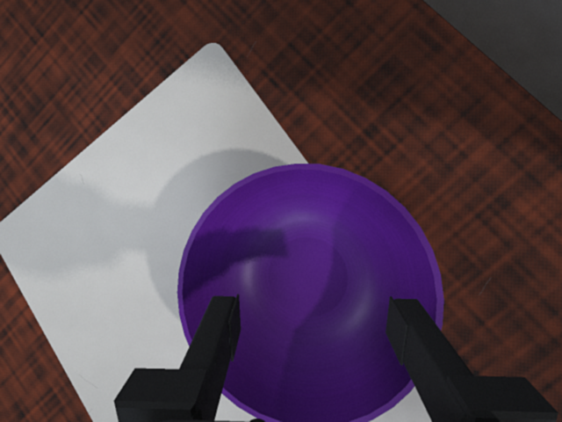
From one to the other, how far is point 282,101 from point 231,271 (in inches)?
4.76

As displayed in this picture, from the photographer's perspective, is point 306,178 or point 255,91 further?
point 255,91

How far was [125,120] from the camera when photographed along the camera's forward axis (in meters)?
0.219

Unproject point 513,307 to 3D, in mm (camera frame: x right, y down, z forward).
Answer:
(140, 58, 171)

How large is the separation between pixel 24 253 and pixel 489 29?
2.607ft

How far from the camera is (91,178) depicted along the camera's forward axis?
0.223 metres

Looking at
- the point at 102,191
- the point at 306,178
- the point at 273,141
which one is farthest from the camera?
the point at 102,191

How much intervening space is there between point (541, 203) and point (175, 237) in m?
0.238

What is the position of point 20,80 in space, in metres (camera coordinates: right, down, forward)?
(-0.218, -0.109, 0.238)

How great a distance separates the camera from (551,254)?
0.553 ft

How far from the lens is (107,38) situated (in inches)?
8.84

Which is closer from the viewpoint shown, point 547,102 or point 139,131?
point 139,131

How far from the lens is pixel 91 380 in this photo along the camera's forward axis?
8.61 inches

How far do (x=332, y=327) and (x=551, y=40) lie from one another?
0.630 meters

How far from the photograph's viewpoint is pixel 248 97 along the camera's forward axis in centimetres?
20.2

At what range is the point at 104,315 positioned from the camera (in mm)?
218

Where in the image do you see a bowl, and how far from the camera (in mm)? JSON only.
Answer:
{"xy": [310, 291], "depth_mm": 188}

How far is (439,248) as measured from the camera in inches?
7.05
